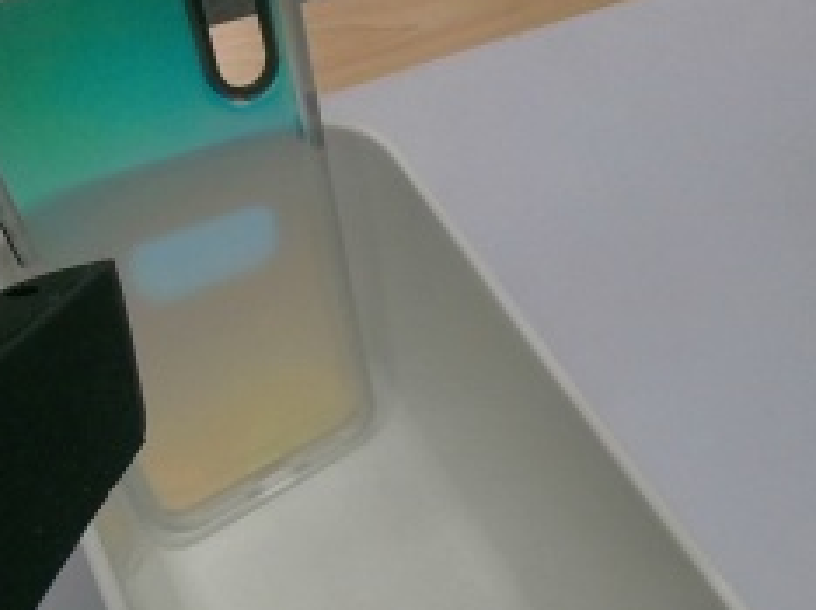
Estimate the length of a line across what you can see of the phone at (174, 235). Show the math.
Real size ≈ 7.7 cm
Opposite edges: (18, 265), (333, 206)
Size in pixels = √((333 − 18)² + (265 − 206)²) = 320 px
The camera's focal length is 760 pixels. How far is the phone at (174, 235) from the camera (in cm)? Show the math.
Depth = focal length × real size / size in pixels = 760 × 7.7 / 320 = 18.3 cm
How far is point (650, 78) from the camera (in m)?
0.375
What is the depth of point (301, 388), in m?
0.230
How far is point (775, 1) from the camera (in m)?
0.429
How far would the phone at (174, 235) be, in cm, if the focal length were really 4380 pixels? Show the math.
Depth = focal length × real size / size in pixels = 4380 × 7.7 / 320 = 105.4 cm
